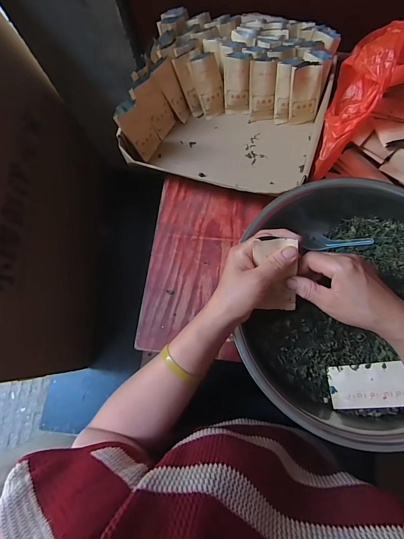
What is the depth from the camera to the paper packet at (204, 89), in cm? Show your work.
Opposite edges: (199, 54), (218, 115)
True size across the line of sight: about 12.0 cm
Size in pixels = sqrt((218 - 199)^2 + (115 - 54)^2) = 64 px
Focal length: about 310 px
Depth = focal length * true size / size in pixels = 310 * 12.0 / 64 = 58.1 cm
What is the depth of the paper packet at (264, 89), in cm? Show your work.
Opposite edges: (264, 58), (259, 120)
True size across the line of sight: about 11.3 cm
Size in pixels = sqrt((264 - 259)^2 + (120 - 58)^2) = 62 px
Depth = focal length * true size / size in pixels = 310 * 11.3 / 62 = 56.5 cm
